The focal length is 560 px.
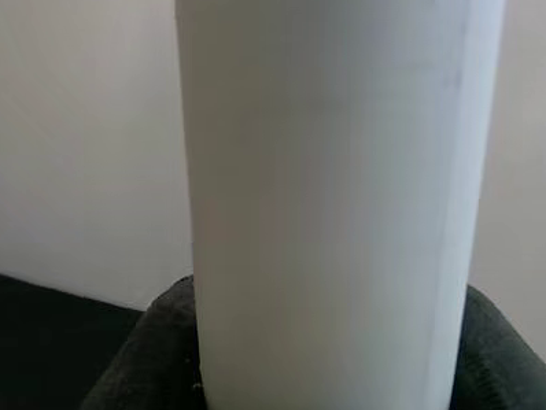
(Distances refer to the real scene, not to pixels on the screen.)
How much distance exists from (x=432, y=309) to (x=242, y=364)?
0.021 metres

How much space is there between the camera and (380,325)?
0.056 metres

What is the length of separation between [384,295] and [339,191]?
1.2 centimetres

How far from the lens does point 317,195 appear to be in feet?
0.177

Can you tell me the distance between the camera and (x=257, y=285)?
0.056m

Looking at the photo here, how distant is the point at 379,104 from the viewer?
0.053 metres

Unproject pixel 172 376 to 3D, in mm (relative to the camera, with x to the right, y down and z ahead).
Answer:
(-12, 20, 63)

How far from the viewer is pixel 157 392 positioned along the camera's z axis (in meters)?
0.061

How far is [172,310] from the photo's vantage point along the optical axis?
0.246 feet

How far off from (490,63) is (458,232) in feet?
0.056

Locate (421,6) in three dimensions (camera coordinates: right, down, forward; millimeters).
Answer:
(14, -18, 53)

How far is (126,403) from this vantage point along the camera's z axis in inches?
2.35

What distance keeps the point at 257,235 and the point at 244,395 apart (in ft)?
0.061

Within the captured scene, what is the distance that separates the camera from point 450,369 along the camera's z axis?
0.206 ft

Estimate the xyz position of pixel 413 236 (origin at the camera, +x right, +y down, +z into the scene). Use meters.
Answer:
(0.014, 0.003, 0.055)

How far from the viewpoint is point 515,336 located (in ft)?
0.224

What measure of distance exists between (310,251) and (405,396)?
0.065 feet
